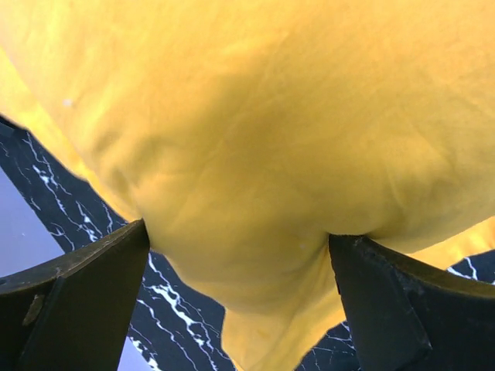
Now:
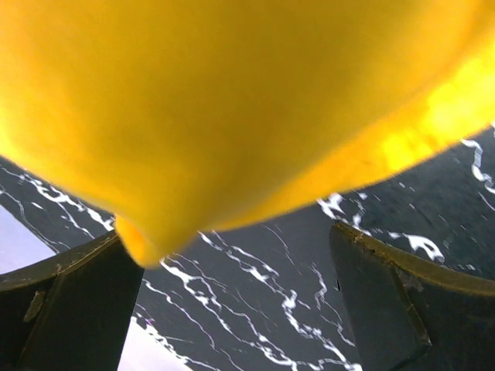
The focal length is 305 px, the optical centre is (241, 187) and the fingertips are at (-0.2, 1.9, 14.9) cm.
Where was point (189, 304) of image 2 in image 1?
[188, 344]
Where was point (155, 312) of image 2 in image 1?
[159, 347]
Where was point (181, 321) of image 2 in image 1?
[179, 359]
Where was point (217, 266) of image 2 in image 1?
[215, 315]
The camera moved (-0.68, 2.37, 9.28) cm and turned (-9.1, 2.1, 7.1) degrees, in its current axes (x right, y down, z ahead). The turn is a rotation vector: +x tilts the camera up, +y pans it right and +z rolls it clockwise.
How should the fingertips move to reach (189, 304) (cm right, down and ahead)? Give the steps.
Match in image 1: (188, 344)
Lens distortion: small, but there's too little parallax to triangulate reliably
Estimated depth ~ 29.1 cm
Right of the camera = (x - centre x) * depth / focal length = (189 - 241) * 29.1 / 305 = -5.0 cm
Down from the camera = (y - centre y) * depth / focal length = (304 - 187) * 29.1 / 305 = 11.2 cm
From the fingertips = (right, down, depth) - fingertips = (-5.0, 11.2, 29.1) - (-0.2, 1.9, 14.9) = (-4.8, 9.3, 14.2) cm
Would the fingertips close on that exact spot? no
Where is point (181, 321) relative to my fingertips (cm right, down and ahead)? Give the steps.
Match in image 1: (179, 359)
Lens distortion: small, but there's too little parallax to triangulate reliably
Estimated depth ~ 30.6 cm
Right of the camera ~ -6.1 cm
Down from the camera ~ 13.6 cm
From the fingertips = (right, down, depth) - fingertips = (-6.1, 13.6, 30.6) - (-0.2, 1.9, 14.9) = (-5.9, 11.7, 15.7) cm
Would the fingertips close on that exact spot? no
